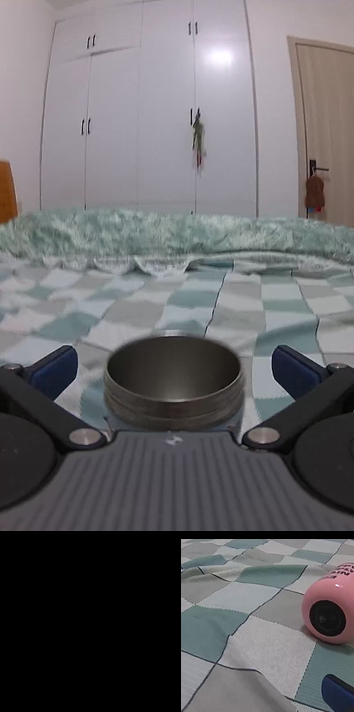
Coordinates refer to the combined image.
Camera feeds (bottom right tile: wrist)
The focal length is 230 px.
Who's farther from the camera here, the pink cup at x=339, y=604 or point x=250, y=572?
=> point x=250, y=572
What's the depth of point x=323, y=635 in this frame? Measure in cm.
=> 27
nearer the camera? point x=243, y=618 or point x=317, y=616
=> point x=317, y=616
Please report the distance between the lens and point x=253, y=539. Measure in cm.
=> 67
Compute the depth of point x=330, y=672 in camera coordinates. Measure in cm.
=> 23
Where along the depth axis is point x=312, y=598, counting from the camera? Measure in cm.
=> 26
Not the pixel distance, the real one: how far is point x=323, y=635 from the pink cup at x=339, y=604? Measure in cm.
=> 5
